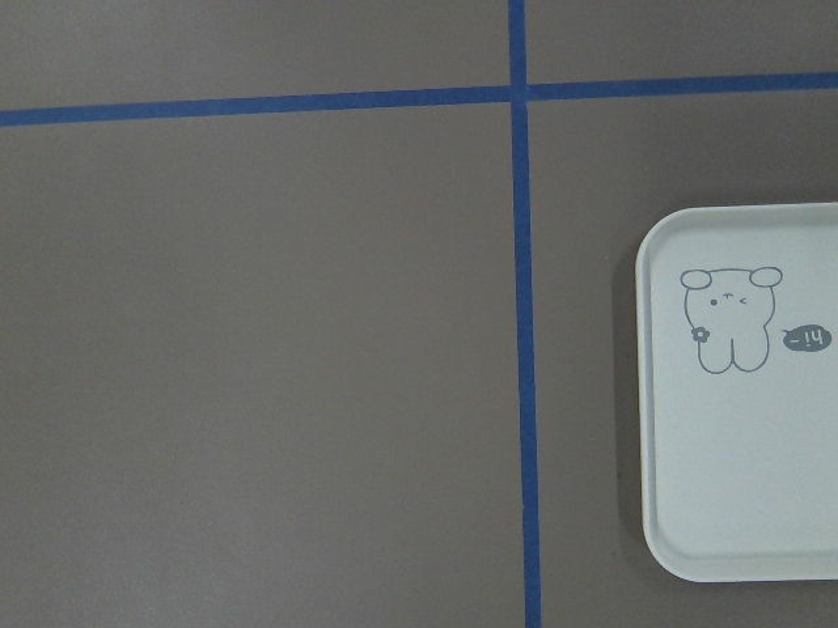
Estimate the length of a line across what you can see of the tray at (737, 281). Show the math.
Real span ~ 21.9 cm
Edge pixels: (737, 207), (737, 580)
Span in the image = 580 - 207 = 373 px
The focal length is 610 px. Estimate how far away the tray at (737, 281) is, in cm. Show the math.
Depth = focal length * real span / span in the image = 610 * 21.9 / 373 = 35.8 cm
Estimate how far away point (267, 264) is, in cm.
37.4
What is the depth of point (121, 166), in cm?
37.7
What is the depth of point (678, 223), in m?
0.36
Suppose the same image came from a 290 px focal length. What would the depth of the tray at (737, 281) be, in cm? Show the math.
Depth = focal length * real span / span in the image = 290 * 21.9 / 373 = 17.0 cm
